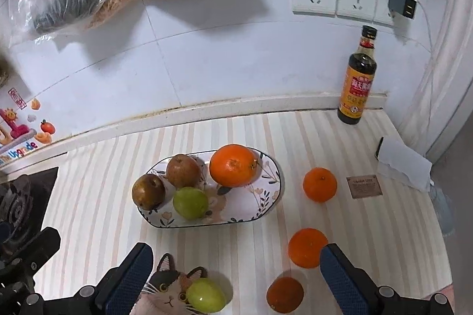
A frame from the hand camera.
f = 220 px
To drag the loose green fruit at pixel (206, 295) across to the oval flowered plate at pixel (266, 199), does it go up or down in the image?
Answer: Up.
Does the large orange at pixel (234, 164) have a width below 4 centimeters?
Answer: Nope.
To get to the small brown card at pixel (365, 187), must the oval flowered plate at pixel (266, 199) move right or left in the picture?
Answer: Right.
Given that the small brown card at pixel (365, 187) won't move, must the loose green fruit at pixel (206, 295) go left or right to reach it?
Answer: Right.
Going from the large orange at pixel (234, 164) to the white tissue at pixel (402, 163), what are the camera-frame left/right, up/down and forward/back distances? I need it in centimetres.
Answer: 36.6 centimeters to the right; 1.3 centimeters up; 2.3 centimeters forward.
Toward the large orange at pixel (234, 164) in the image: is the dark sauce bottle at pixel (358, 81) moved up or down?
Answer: Down.
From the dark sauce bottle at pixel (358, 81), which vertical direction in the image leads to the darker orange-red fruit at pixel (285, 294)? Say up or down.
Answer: Down.
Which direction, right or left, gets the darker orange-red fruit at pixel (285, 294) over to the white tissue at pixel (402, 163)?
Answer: Right.
